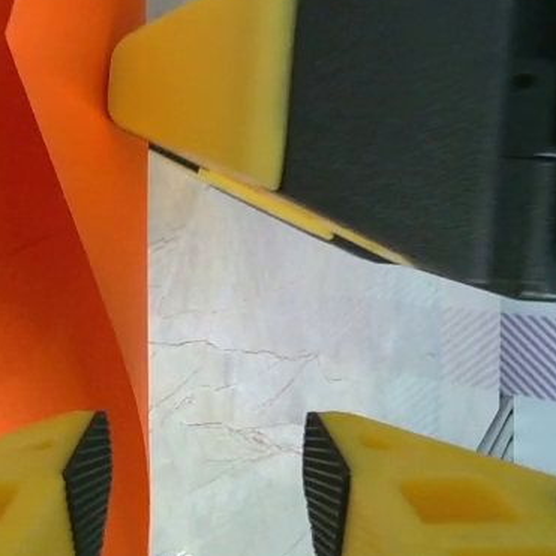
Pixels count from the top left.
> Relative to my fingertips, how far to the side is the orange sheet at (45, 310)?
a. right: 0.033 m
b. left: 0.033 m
b. left: 0.033 m
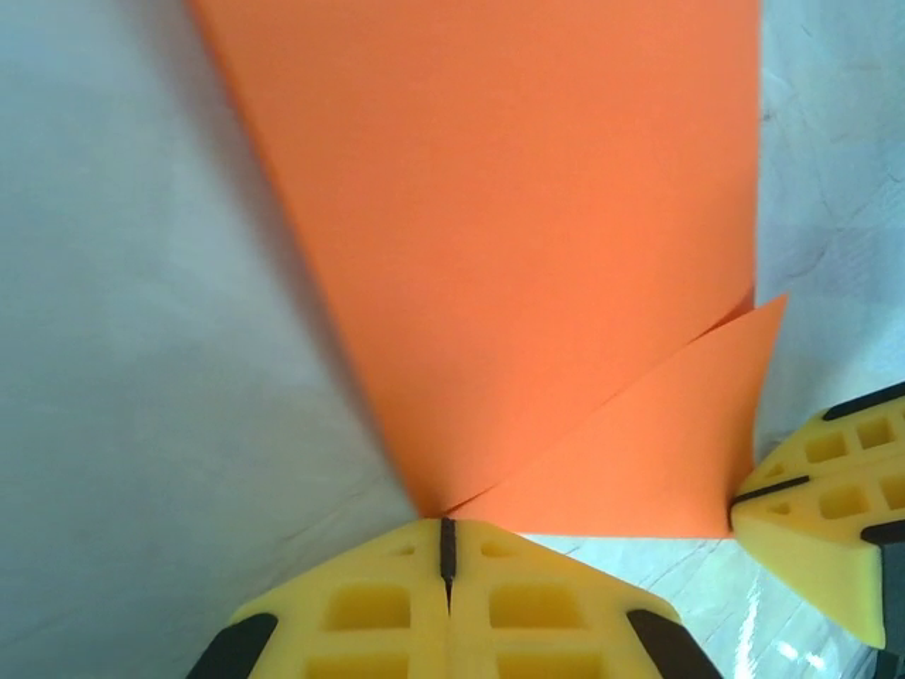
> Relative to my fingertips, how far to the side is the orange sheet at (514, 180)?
Right: 0.010 m.
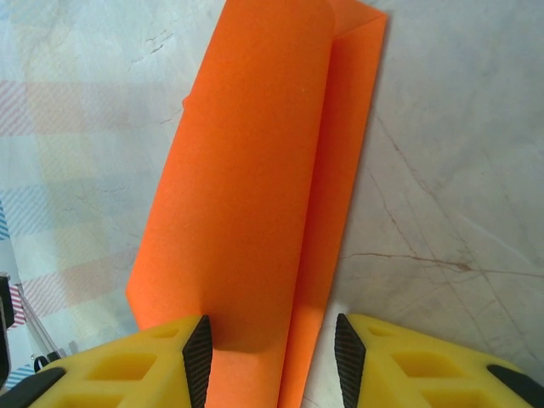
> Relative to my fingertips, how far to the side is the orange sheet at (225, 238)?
Left: 0.012 m.
